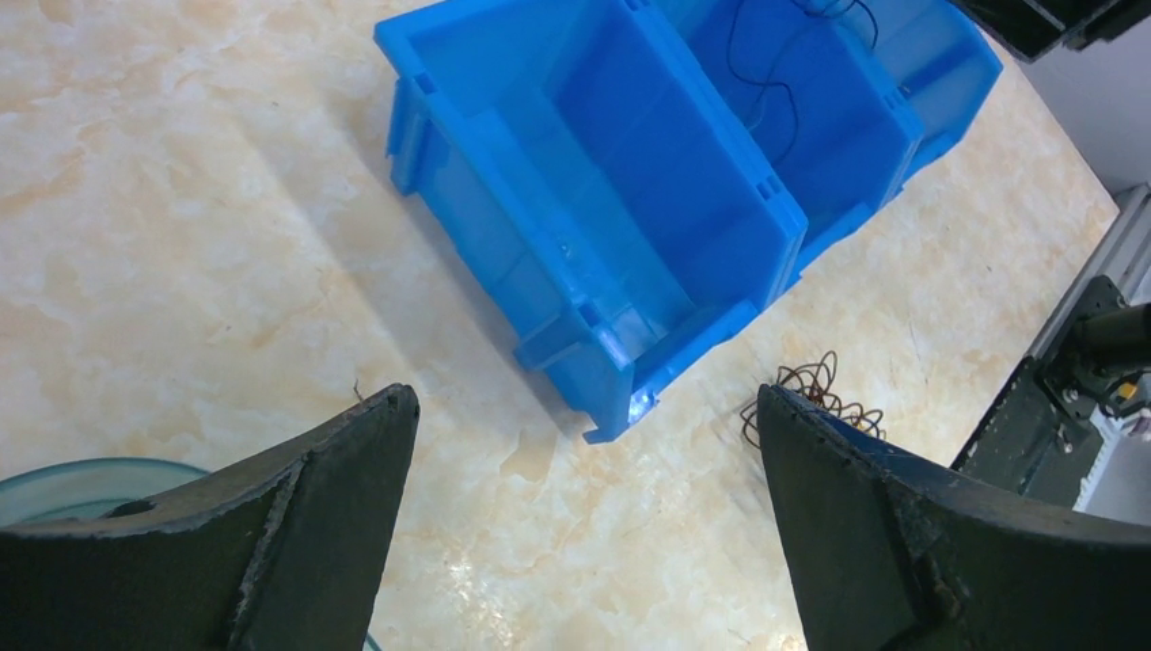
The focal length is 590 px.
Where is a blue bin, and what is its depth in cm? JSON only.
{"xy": [581, 162], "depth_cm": 43.2}
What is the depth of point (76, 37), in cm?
32.8
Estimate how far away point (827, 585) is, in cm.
10.5
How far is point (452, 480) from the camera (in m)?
0.346
